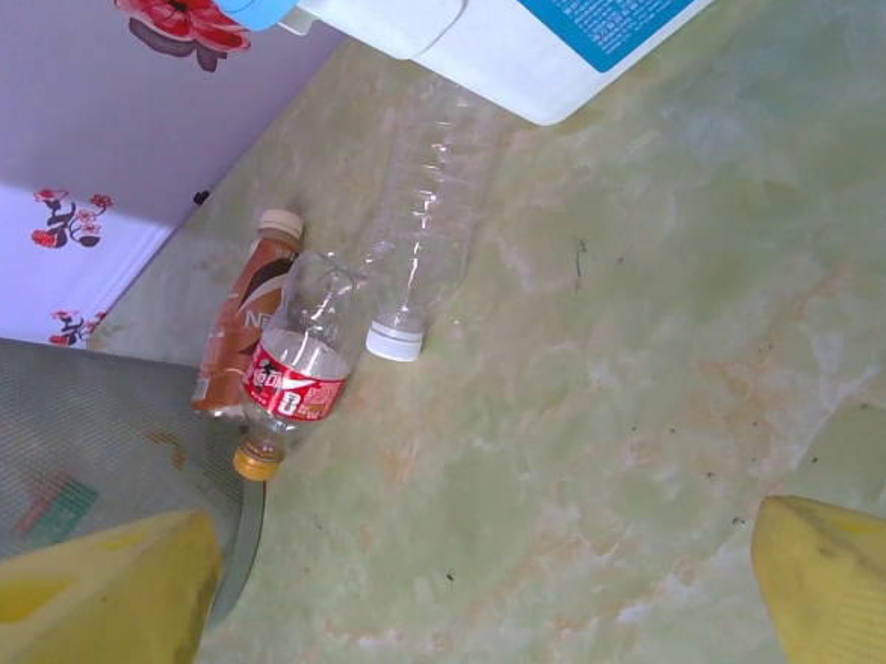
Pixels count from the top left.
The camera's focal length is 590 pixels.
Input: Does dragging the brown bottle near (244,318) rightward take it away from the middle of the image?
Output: no
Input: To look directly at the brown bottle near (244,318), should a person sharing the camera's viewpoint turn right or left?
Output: left
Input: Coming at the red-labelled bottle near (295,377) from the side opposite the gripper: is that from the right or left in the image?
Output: left
